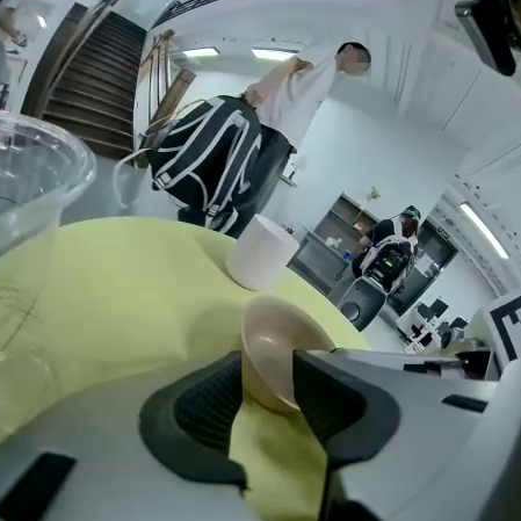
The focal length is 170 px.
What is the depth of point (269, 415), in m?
0.119
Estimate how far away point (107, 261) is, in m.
0.137
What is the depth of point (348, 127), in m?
1.724
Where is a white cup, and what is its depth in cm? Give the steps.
Location: (259, 252)
Edge pixels: (237, 239), (281, 270)
Size in pixels = sqrt((281 - 237)^2 + (270 - 239)^2) = 54 px
Actual size ≈ 7.5 cm
Distance from the camera = focal length * actual size / size in pixels = 170 * 7.5 / 54 = 23.6 cm
